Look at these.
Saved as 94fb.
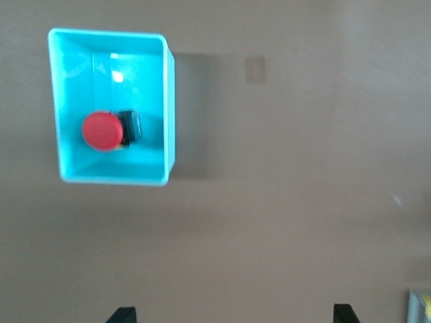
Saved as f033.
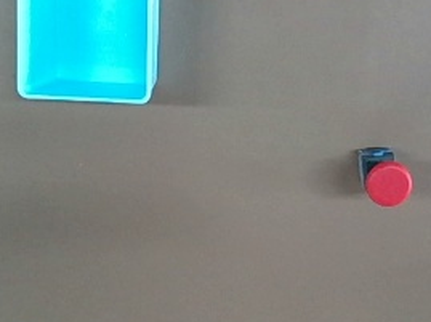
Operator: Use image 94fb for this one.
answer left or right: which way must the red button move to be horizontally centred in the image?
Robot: right
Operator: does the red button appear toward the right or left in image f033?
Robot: right
